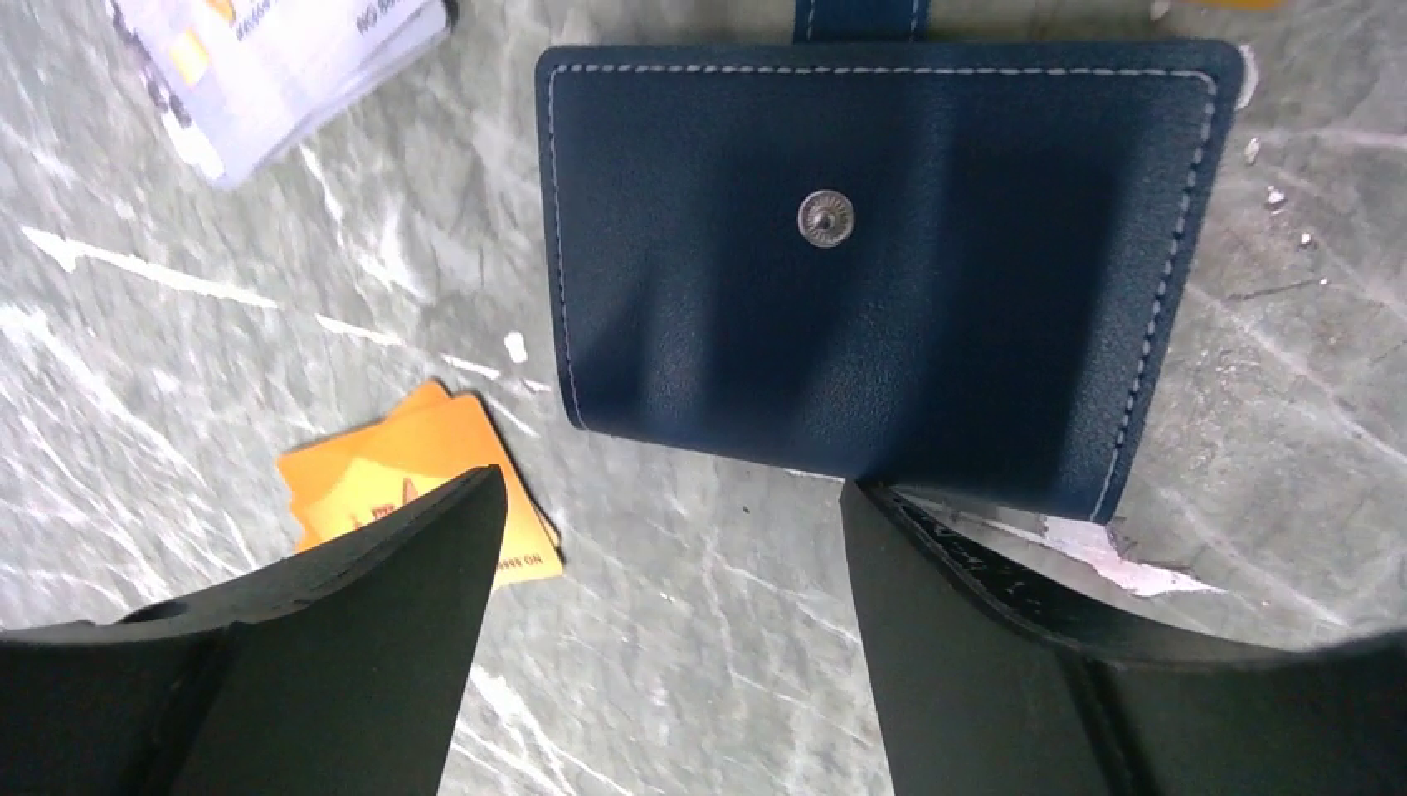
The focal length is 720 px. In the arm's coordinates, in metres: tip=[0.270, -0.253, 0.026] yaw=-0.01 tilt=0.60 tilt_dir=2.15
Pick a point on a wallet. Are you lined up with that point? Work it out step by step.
Wallet: at (871, 228)
Going straight down, the gripper lands at: (700, 454)
Gap right in the picture ≈ 0.036 m
Gap up in the picture ≈ 0.055 m
Picture right, in the arm's axes = (cos(yaw), sin(yaw)) = (cos(-0.01), sin(-0.01)) = (1.000, -0.010)
Picture up, in the arm's axes = (-sin(yaw), cos(yaw)) = (0.010, 1.000)
Move = gap right × picture right + gap up × picture up = 0.036 × (1.000, -0.010) + 0.055 × (0.010, 1.000) = (0.037, 0.055) m
Goal = tip + move = (0.270, -0.253) + (0.037, 0.055) = (0.307, -0.198) m
Length of the move = √(0.037² + 0.055²) = 0.066 m
Lined up (within 0.02 m)? 0.066 ≥ 0.02, so no
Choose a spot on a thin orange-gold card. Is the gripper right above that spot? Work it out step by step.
Thin orange-gold card: at (354, 476)
Going straight down, the gripper lands at: (700, 454)
Gap right in the picture ≈ -0.106 m
Gap up in the picture ≈ -0.026 m
Picture right, in the arm's axes = (cos(yaw), sin(yaw)) = (cos(-0.01), sin(-0.01)) = (1.000, -0.010)
Picture up, in the arm's axes = (-sin(yaw), cos(yaw)) = (0.010, 1.000)
Move = gap right × picture right + gap up × picture up = -0.106 × (1.000, -0.010) + (-0.026) × (0.010, 1.000) = (-0.106, -0.025) m
Goal = tip + move = (0.270, -0.253) + (-0.106, -0.025) = (0.164, -0.278) m
Length of the move = √((-0.106)² + (-0.025)²) = 0.109 m
Lined up (within 0.02 m)? 0.109 ≥ 0.02, so no
